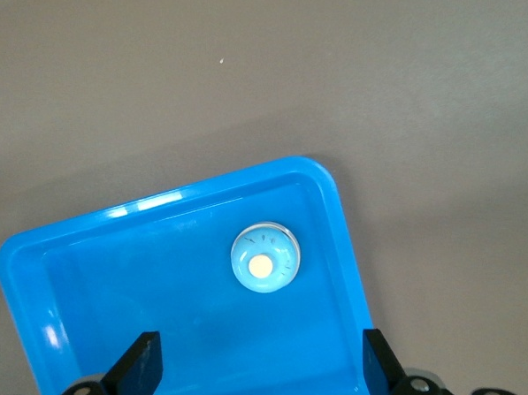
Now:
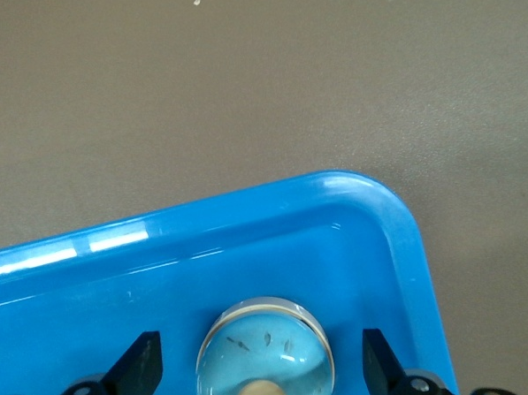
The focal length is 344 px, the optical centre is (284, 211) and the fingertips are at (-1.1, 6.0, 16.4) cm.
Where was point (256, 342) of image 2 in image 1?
[258, 239]
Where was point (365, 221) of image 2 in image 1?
[311, 182]
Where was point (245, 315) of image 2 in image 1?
[253, 229]
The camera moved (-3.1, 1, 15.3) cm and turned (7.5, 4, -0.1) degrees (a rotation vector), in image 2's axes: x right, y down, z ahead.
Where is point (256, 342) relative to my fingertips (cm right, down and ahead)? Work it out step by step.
Match in image 1: (258, 239)
Lens distortion: small
With the camera's turn undone = (258, 239) rotated by (-7.5, -4, 0.1) degrees = (233, 285)
Disparity in y = 285 - 342 = -57 px
Pixels from centre = 285 - 211 = 74 px
Depth = (focal length · move down - pixels from centre · move ahead) / disparity = (344 · 1 - 74 · 15.3) / (-57) = (344 - 1132.2) / (-57) = -788.2 / (-57) = 13.8 cm
Right of the camera = (x - centre x) · depth / focal length = (256 - 284) · 13.8 / 344 = -1.1 cm
Down from the camera = (y - centre y) · depth / focal length = (342 - 211) · 13.8 / 344 = 5.3 cm
From the fingertips = (right, down, depth) - fingertips = (-1.1, 5.3, 13.8) - (-1.1, 6.0, 16.4) = (0.0, -0.7, -2.6) cm
Between the fingers? yes
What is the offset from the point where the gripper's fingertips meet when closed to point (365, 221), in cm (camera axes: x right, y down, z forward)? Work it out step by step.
Match in image 1: (311, 182)
Lens distortion: small
With the camera's turn undone = (311, 182) rotated by (-7.5, -4, 0.1) degrees = (287, 227)
Disparity in x = 287 - 365 = -78 px
Pixels from centre = 287 - 284 = 3 px
Depth = (focal length · move right - pixels from centre · move ahead) / disparity = (344 · (-3.1) - 3 · 15.3) / (-78) = (-1066.4 - 45.9) / (-78) = -1112.3 / (-78) = 14.3 cm
Right of the camera = (x - centre x) · depth / focal length = (365 - 284) · 14.3 / 344 = 3.4 cm
Down from the camera = (y - centre y) · depth / focal length = (221 - 211) · 14.3 / 344 = 0.4 cm
From the fingertips = (right, down, depth) - fingertips = (3.4, 0.4, 14.3) - (-1.1, 6.0, 16.4) = (4.5, -5.6, -2.1) cm
Between the fingers? no
